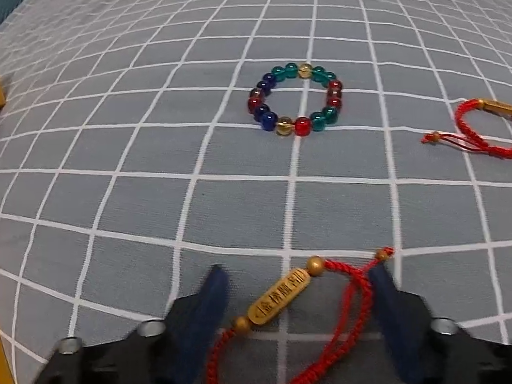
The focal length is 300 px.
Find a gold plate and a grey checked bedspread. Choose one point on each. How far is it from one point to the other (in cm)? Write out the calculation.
Gold plate: at (295, 280), depth ~ 11.3 cm
Grey checked bedspread: at (125, 169), depth ~ 14.7 cm
Offset in the image plane ~ 10.7 cm
Depth offset = 14.7 - 11.3 = 3.4 cm
Distance = sqrt(offset in the image plane**2 + depth offset**2) = sqrt(10.7**2 + 3.4**2) = 11.2 cm
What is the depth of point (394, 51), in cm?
21.3
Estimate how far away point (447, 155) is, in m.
0.153
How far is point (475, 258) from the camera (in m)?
0.121
